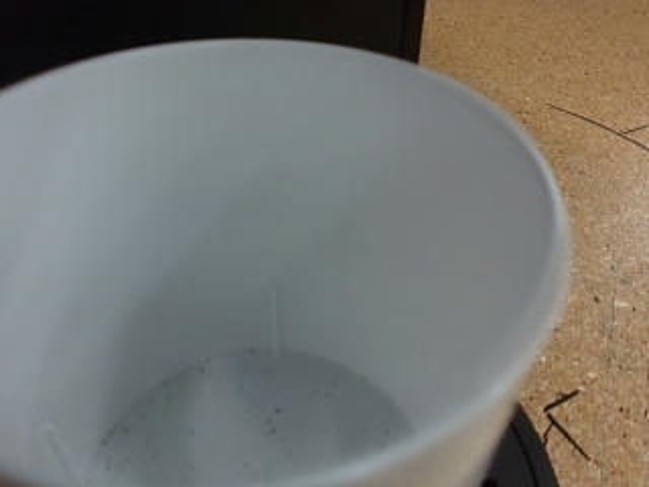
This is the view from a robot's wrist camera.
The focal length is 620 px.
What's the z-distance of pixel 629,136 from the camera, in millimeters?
Depth: 301 mm.

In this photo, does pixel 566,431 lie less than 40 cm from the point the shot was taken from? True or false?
true

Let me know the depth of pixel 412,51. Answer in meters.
Roughly 0.140 m.

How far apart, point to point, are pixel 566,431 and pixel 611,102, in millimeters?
They're about 212 mm apart.

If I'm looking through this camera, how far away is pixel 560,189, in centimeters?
I'd estimate 26.5 cm.

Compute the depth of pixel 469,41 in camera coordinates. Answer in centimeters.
Roughly 38.1 cm from the viewpoint.

